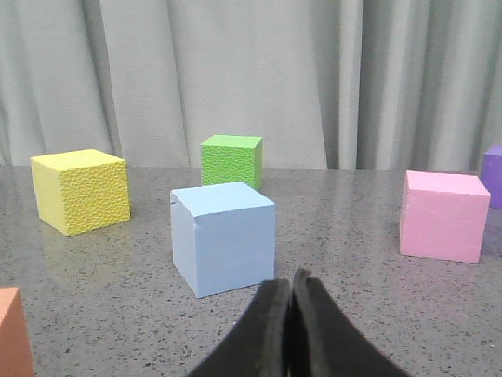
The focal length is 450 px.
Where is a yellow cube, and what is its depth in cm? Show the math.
Location: (82, 190)
Opposite edges: (35, 198), (128, 186)
Apparent size = sqrt((128 - 35)**2 + (198 - 186)**2) = 94 px
Real size ~ 8.5 cm
Depth = focal length * real size / apparent size = 450 * 8.5 / 94 = 40.7 cm
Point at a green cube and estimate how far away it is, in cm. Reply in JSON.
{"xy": [231, 160], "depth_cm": 50.0}
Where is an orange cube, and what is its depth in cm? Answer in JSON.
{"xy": [10, 368], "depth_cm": 18.4}
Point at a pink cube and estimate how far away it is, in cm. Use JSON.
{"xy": [443, 216], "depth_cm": 36.9}
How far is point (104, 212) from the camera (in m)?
0.42
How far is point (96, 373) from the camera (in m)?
0.24
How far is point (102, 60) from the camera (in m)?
0.60
